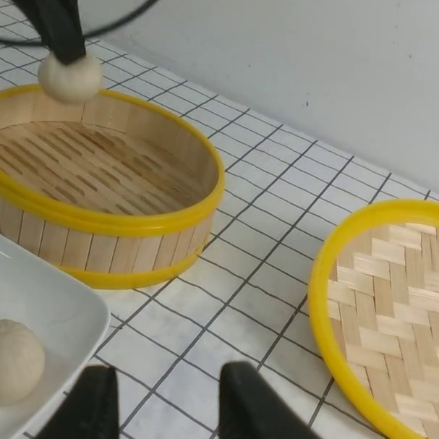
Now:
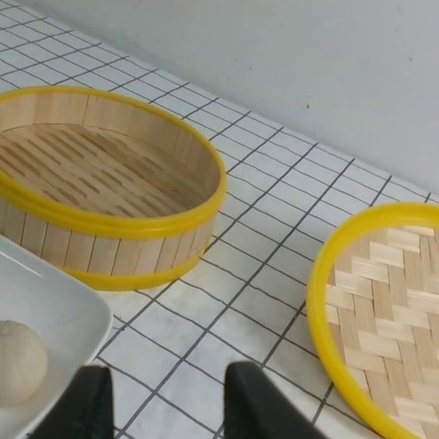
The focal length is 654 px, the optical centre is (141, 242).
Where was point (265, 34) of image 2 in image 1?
[264, 31]
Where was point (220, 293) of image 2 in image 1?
[218, 292]
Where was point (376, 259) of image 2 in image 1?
[377, 255]
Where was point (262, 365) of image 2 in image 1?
[260, 364]
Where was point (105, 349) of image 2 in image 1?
[103, 348]
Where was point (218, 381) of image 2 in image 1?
[216, 380]
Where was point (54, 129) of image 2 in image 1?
[52, 127]
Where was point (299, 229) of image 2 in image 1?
[298, 227]
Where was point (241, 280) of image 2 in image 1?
[240, 278]
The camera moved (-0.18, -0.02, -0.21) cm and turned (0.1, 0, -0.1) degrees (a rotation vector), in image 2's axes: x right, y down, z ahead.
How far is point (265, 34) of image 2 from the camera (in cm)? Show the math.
Same point in image 1: (264, 31)
Lens distortion: small
With the camera's turn undone = (264, 31) rotated by (-0.1, 0, 0.1) degrees = (264, 32)
Shift in y = 32 - 34 = -2 px, too small to triangulate
Depth ≈ 80.8 cm
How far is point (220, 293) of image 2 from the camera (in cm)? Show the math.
Same point in image 1: (218, 292)
Lens distortion: small
With the camera's turn undone = (218, 292) rotated by (-0.1, 0, 0.1) degrees = (218, 293)
Shift in x = 218 - 220 = -2 px, too small to triangulate
Depth ≈ 53.2 cm
